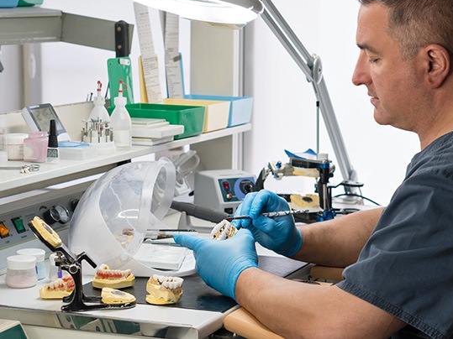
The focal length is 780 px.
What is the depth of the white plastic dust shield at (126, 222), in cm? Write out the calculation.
Edges: (71, 251), (189, 251)
Actual span ≈ 27.9 cm
Span in pixels = 189 - 71 = 118 px
Distance = focal length × actual span / span in pixels = 780 × 27.9 / 118 = 184.4 cm
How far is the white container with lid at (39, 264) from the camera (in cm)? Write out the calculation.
Edges: (20, 249), (44, 279)
Actual span ≈ 8.9 cm
Span in pixels = √((44 - 20)² + (279 - 249)²) = 38 px
Distance = focal length × actual span / span in pixels = 780 × 8.9 / 38 = 182.7 cm
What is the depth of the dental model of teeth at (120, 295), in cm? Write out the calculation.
Edges: (100, 295), (136, 298)
Actual span ≈ 7.2 cm
Span in pixels = √((136 - 100)² + (298 - 295)²) = 36 px
Distance = focal length × actual span / span in pixels = 780 × 7.2 / 36 = 156.0 cm
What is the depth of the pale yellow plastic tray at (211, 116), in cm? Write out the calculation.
Edges: (162, 102), (230, 105)
Actual span ≈ 22.7 cm
Span in pixels = √((230 - 162)² + (105 - 102)²) = 68 px
Distance = focal length × actual span / span in pixels = 780 × 22.7 / 68 = 260.4 cm
